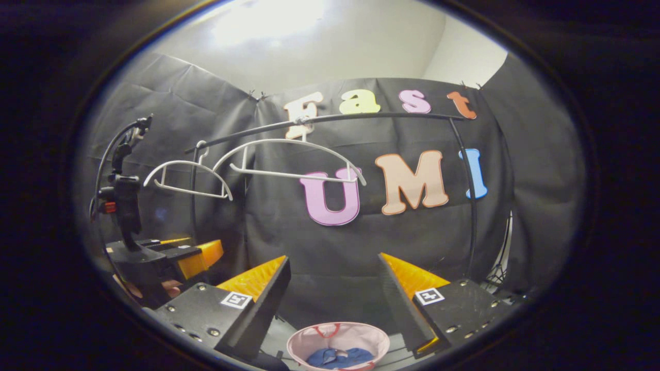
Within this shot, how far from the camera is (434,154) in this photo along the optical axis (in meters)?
0.699

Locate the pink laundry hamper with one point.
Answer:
(309,340)

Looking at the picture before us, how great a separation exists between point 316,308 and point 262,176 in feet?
2.885

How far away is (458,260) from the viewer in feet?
1.924

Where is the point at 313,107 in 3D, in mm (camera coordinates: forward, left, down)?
(877, 109, -566)

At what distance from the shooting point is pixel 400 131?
0.767 meters

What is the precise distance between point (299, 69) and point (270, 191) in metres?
1.058

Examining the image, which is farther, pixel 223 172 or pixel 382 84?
pixel 382 84

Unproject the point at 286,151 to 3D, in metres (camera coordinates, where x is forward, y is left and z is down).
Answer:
(0.864, 0.245, -0.237)

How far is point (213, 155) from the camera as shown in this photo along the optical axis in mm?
580

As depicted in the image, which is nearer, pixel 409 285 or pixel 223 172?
pixel 409 285

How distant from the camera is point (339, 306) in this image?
0.640 m

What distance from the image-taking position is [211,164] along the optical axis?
57.0 cm

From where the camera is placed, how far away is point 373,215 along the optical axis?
72.4cm

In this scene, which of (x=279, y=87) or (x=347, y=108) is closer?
(x=347, y=108)

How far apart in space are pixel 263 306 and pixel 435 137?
983mm

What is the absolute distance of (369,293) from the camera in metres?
0.638

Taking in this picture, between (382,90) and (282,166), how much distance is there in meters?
0.839
